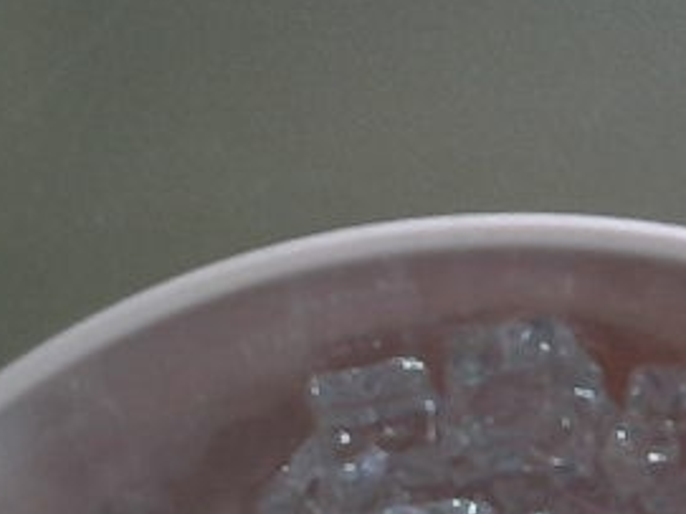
closer to camera: the point at (x=201, y=454) or the point at (x=464, y=208)?
A: the point at (x=201, y=454) B: the point at (x=464, y=208)
Answer: A
Which has the larger distance to the camera, the point at (x=370, y=100) or the point at (x=641, y=272)?
A: the point at (x=641, y=272) B: the point at (x=370, y=100)
Answer: B
Guess how far the point at (x=287, y=221) is from the lens.
A: 226 mm B: 139 mm C: 366 mm
Answer: A
Estimate how far from the lens the point at (x=631, y=107) is.
A: 335 mm B: 217 mm
Answer: B
So is the point at (x=127, y=132) further from the camera than 110 mm, would you say?
A: No B: Yes
Answer: B
